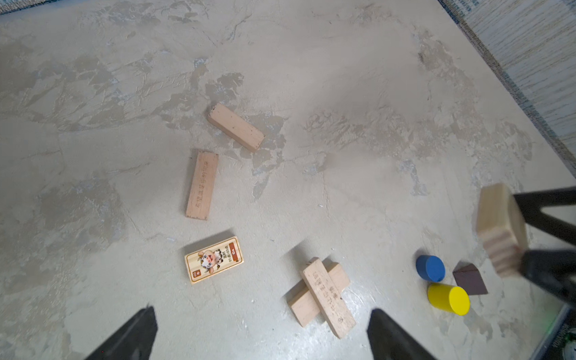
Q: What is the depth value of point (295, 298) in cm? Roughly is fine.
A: approximately 27 cm
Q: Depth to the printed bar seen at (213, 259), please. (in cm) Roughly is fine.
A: approximately 25 cm
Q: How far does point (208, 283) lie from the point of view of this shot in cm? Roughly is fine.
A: approximately 25 cm
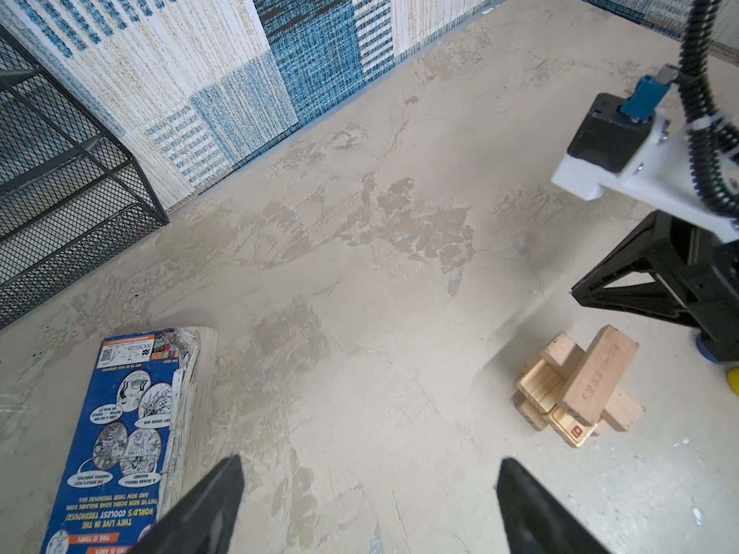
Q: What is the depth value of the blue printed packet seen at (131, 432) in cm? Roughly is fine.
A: approximately 31 cm
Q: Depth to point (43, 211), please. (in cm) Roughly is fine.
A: approximately 38 cm
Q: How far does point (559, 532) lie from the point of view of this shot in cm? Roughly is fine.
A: approximately 7 cm
